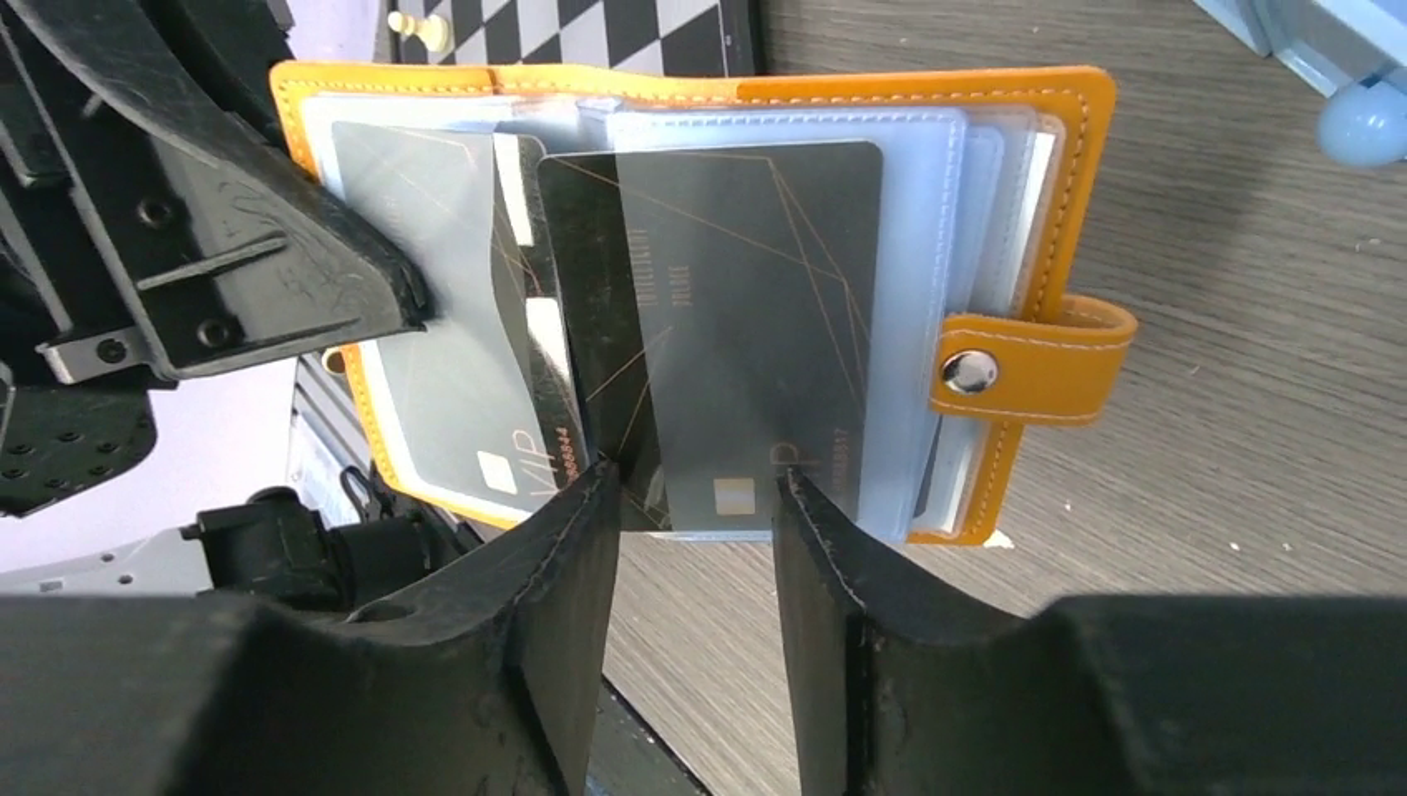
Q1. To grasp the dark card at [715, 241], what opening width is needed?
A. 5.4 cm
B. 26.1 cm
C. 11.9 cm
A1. A

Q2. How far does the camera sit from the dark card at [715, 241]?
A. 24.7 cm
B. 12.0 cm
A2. B

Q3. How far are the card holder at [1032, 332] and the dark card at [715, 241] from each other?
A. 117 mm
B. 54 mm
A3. B

